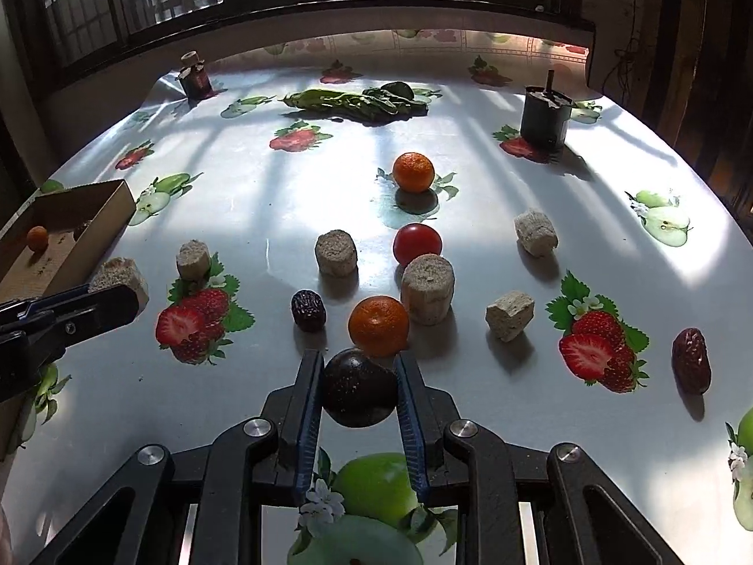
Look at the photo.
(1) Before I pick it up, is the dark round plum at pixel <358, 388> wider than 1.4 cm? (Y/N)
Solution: Y
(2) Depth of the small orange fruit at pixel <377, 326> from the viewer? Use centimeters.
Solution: 17.7 cm
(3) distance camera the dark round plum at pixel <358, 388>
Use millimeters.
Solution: 101 mm
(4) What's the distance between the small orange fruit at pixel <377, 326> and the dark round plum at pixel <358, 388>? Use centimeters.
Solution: 7.8 cm
